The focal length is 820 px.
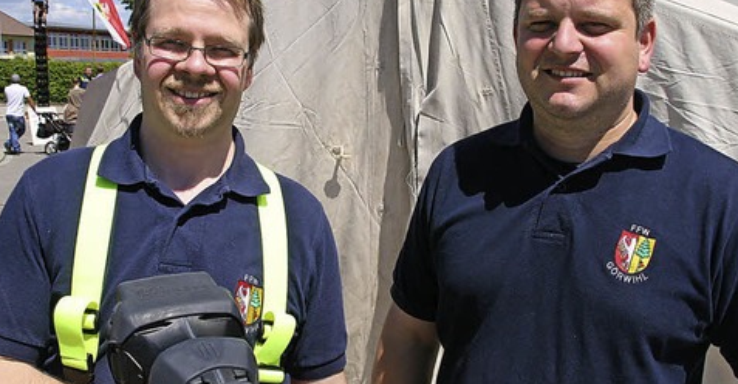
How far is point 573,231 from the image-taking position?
1788 millimetres

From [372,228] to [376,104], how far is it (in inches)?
24.0

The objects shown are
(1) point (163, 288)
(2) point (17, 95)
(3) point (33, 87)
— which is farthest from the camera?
(3) point (33, 87)

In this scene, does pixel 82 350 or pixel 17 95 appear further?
pixel 17 95

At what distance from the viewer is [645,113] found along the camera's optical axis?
1917 mm

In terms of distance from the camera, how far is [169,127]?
1788 mm

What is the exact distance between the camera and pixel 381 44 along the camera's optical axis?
4.00 m

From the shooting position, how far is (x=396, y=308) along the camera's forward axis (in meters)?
2.14

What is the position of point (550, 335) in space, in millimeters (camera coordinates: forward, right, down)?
(1771, 388, 307)

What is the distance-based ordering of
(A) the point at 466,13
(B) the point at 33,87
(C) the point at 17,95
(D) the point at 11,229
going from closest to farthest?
(D) the point at 11,229 → (A) the point at 466,13 → (C) the point at 17,95 → (B) the point at 33,87

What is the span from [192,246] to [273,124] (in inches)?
105

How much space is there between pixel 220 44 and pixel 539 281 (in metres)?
0.87

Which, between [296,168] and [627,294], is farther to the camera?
[296,168]

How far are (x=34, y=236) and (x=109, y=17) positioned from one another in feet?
28.9

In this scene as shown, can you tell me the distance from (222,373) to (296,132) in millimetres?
3111

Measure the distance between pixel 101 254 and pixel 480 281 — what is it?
816 mm

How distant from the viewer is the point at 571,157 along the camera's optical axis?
6.20ft

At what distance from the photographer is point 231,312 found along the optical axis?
1316mm

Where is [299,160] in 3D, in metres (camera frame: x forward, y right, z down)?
(4.28, -0.36, -0.16)

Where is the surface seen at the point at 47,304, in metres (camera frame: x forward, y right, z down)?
(1.62, -0.64, 0.22)

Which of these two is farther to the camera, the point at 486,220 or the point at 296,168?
the point at 296,168

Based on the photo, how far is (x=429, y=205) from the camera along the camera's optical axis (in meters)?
2.02

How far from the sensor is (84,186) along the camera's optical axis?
1.70 metres
